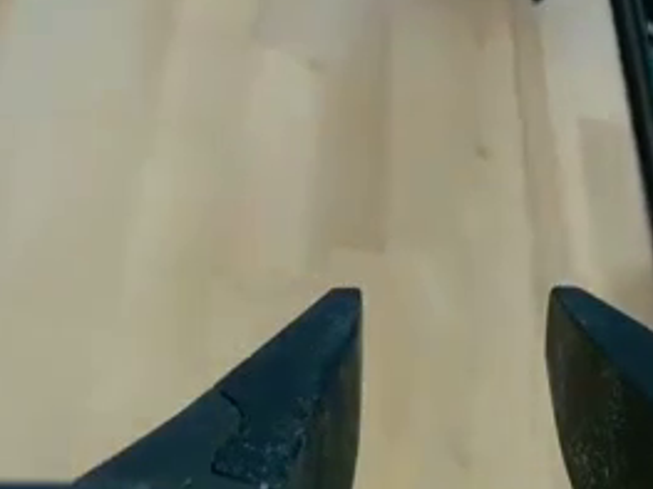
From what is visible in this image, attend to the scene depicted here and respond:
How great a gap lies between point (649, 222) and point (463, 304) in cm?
16.3

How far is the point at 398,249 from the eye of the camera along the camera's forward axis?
0.464 meters

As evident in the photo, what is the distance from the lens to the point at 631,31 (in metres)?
0.615

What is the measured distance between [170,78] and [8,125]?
94 millimetres

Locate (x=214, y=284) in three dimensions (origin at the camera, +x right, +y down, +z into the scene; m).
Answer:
(-0.057, 0.020, 0.425)

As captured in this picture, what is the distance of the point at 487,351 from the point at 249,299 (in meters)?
0.136

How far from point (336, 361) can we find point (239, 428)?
0.016 metres

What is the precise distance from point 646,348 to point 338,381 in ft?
0.107

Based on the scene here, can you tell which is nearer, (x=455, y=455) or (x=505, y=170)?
(x=455, y=455)

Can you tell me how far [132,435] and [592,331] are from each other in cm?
32.6

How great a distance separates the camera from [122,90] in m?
0.464

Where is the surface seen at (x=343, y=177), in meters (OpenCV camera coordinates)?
(0.011, -0.040, 0.476)

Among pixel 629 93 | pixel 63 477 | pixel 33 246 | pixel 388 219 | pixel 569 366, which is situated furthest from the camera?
pixel 629 93

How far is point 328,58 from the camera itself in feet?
1.692

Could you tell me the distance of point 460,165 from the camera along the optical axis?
0.504 meters

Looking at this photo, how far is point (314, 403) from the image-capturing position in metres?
0.072

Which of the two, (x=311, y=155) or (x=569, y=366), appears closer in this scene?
(x=569, y=366)

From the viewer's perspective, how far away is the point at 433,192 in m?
0.489

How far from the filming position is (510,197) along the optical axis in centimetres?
50.5

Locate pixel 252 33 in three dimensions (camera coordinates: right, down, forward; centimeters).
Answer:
(-4.7, -13.5, 50.9)

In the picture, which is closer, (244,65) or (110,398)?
(110,398)

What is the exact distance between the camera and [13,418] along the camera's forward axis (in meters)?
0.372

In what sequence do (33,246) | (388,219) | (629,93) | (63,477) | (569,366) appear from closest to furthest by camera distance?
1. (569,366)
2. (63,477)
3. (33,246)
4. (388,219)
5. (629,93)
